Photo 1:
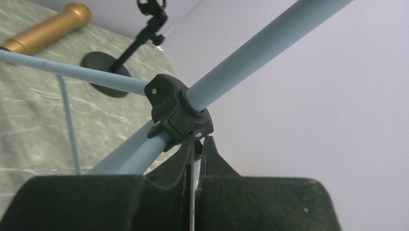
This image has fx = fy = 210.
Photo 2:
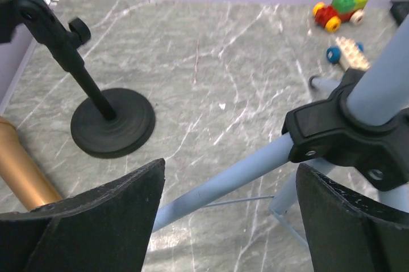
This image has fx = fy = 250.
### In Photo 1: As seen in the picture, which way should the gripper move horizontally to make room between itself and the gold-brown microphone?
right

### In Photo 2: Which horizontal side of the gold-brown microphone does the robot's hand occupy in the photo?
right

